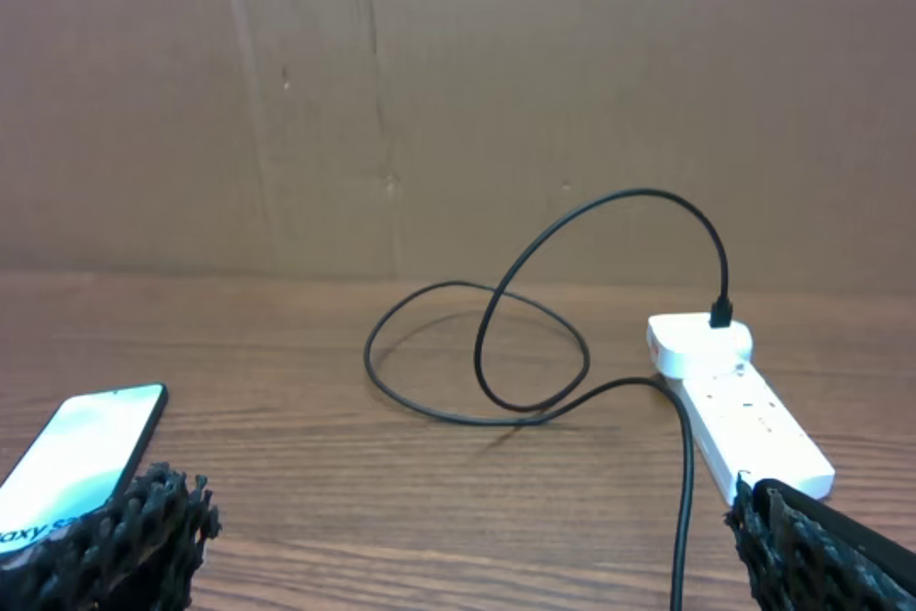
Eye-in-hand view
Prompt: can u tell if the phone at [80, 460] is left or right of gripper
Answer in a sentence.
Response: With respect to the fingers, the phone at [80, 460] is located on the left.

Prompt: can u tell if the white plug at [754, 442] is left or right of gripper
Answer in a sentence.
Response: With respect to the fingers, the white plug at [754, 442] is located on the right.

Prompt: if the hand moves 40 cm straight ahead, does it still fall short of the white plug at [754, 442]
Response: No

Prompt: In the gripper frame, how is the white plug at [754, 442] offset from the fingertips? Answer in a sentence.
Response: The fingertips will meet the white plug at [754, 442] after a gripper-frame move of 0.171 m right, 0.151 m down and 0.207 m forward.

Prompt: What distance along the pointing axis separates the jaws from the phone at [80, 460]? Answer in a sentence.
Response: Moving straight along its axis, the tool tip reaches the level of the phone at [80, 460] after 0.213 m.

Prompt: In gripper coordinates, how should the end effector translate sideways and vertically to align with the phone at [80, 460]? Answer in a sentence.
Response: The alignment correction needed for the phone at [80, 460] in gripper coordinates is 0.268 m left and 0.175 m down.

